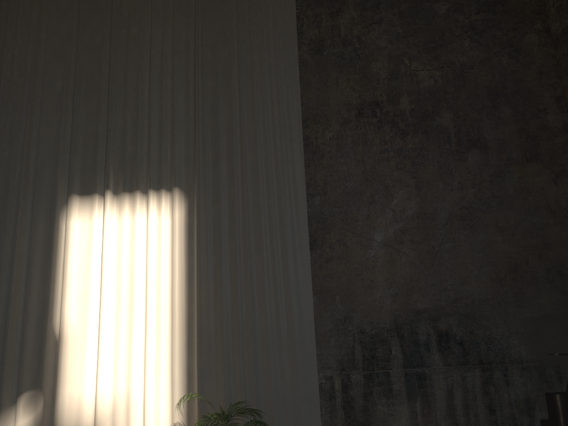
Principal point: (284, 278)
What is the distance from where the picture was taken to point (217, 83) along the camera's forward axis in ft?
24.9

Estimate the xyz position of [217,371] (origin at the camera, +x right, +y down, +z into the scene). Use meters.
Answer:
(-0.91, 1.26, 6.62)

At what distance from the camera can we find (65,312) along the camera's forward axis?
6.90 meters

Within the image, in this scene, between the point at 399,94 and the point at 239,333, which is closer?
the point at 239,333

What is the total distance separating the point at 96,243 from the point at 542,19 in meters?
7.70

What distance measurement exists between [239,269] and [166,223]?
4.38 feet

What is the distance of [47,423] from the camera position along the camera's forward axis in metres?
6.64

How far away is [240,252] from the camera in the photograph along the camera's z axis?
6.95 meters

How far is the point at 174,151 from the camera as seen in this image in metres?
7.38

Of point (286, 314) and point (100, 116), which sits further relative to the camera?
point (100, 116)

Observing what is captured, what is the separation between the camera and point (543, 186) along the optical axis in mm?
7026

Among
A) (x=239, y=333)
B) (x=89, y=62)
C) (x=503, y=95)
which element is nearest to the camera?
(x=239, y=333)

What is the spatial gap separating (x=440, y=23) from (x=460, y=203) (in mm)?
3069

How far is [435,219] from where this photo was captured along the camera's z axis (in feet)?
23.1

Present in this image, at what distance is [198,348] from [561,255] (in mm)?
5168

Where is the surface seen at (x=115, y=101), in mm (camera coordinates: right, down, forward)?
(-2645, -2792, 7659)

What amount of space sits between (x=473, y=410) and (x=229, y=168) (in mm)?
4806

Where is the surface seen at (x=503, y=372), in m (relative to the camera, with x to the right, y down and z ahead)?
(2.92, 1.24, 6.48)

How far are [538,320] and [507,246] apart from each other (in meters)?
1.10

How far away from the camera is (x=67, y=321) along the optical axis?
22.6 feet

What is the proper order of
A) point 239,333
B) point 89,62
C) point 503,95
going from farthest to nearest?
point 89,62
point 503,95
point 239,333

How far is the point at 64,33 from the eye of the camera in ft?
26.5

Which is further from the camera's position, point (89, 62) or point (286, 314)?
point (89, 62)
